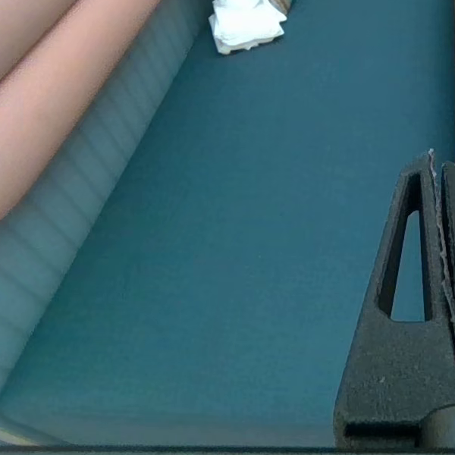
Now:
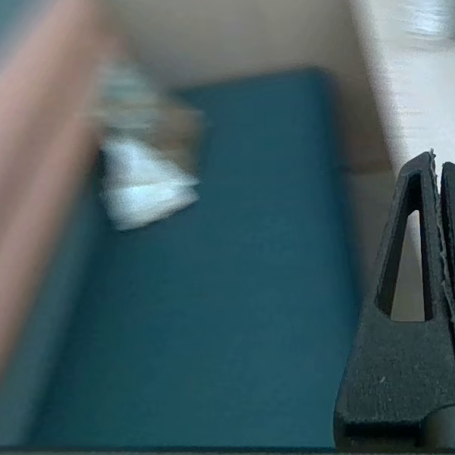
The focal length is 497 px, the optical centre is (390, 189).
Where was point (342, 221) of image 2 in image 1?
[437, 74]
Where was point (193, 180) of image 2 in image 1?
[281, 15]
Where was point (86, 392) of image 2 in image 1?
[146, 192]
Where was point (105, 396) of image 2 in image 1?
[163, 198]
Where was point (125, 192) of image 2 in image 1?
[214, 9]
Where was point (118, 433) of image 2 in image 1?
[170, 233]
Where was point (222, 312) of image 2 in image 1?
[292, 141]
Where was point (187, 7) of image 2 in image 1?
out of view
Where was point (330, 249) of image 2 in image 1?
[419, 98]
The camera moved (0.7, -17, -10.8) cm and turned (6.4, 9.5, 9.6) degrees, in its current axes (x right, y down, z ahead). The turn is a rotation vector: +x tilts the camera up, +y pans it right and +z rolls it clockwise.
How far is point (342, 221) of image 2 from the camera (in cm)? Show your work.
Same point in image 1: (437, 74)
Lens distortion: small
Corrected for the turn = (437, 74) rotated by (-6.4, -9.5, -9.6) degrees = (340, 132)
Parallax in y = 132 - 221 = -89 px
Pixels from centre = 132 - 189 = -57 px
Depth = (focal length * move down - pixels from centre * move ahead) / parallax = (497 * (-17) - (-57) * (-10.8)) / (-89) = (-8449 - 615.6) / (-89) = -9064.6 / (-89) = 101.8 cm
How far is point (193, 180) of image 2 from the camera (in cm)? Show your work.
Same point in image 1: (281, 15)
Lens distortion: small
Corrected for the turn = (281, 15) rotated by (-6.4, -9.5, -9.6) degrees = (171, 95)
Parallax in y = 95 - 180 = -85 px
Pixels from centre = 95 - 189 = -94 px
Depth = (focal length * move down - pixels from centre * move ahead) / parallax = (497 * (-17) - (-94) * (-10.8)) / (-85) = (-8449 - 1015.2) / (-85) = -9464.2 / (-85) = 111.3 cm
